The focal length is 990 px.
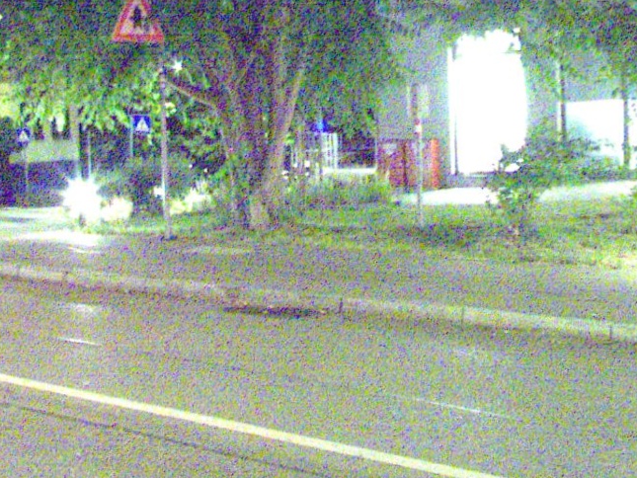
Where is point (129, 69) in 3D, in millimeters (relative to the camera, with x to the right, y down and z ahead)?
(-2409, -2085, 12251)

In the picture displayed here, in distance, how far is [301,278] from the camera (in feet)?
31.0

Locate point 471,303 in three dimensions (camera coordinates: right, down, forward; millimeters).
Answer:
(1196, 487, 8214)

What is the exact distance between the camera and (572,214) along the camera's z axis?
15.2 meters

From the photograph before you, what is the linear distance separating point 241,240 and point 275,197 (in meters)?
1.12

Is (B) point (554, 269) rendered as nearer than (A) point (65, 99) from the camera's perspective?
Yes

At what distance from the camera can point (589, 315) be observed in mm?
7730

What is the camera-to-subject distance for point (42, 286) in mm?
10076

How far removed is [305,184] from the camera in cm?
1729

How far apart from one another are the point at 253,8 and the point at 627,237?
5.10m

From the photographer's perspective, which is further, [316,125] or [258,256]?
[316,125]

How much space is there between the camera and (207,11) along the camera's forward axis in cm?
1032

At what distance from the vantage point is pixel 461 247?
1172 cm

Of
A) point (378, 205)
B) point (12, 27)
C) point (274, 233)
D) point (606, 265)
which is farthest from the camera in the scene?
point (378, 205)

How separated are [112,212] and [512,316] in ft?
39.6

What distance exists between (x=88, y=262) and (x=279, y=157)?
3090 millimetres

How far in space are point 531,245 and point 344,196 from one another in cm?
921

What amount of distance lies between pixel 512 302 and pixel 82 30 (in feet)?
21.2

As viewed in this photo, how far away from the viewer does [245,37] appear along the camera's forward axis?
13079mm

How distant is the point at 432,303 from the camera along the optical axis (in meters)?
8.26

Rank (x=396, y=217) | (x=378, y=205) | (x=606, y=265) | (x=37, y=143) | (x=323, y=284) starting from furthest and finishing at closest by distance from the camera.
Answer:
(x=37, y=143), (x=378, y=205), (x=396, y=217), (x=606, y=265), (x=323, y=284)

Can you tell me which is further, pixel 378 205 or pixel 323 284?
pixel 378 205

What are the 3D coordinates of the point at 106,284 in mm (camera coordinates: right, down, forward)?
(-2158, 463, 9859)
